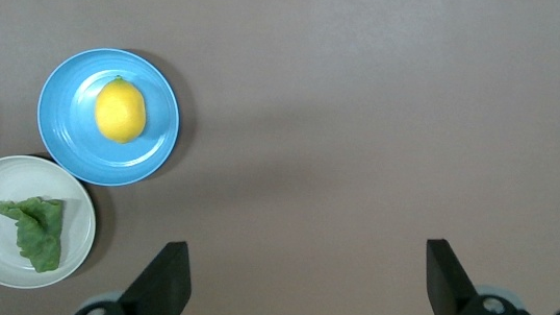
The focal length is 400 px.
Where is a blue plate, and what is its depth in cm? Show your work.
Pixel: (94, 159)
Edge pixels: (37, 116), (178, 116)
Span in the image = 178 − 37 = 141 px
Real span ≈ 19.8 cm
Depth = focal length × real span ÷ span in the image = 400 × 19.8 ÷ 141 = 56.2 cm
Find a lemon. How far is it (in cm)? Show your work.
Pixel: (119, 104)
Edge pixels: (99, 91), (141, 133)
Span in the image = √((141 − 99)² + (133 − 91)²) = 59 px
Real span ≈ 7.6 cm
Depth = focal length × real span ÷ span in the image = 400 × 7.6 ÷ 59 = 51.5 cm
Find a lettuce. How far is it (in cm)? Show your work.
Pixel: (37, 216)
Edge pixels: (31, 197), (31, 263)
Span in the image = 263 − 197 = 66 px
Real span ≈ 9.7 cm
Depth = focal length × real span ÷ span in the image = 400 × 9.7 ÷ 66 = 58.8 cm
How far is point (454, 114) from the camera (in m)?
0.61
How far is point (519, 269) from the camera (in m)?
0.64
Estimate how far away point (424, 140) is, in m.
0.61
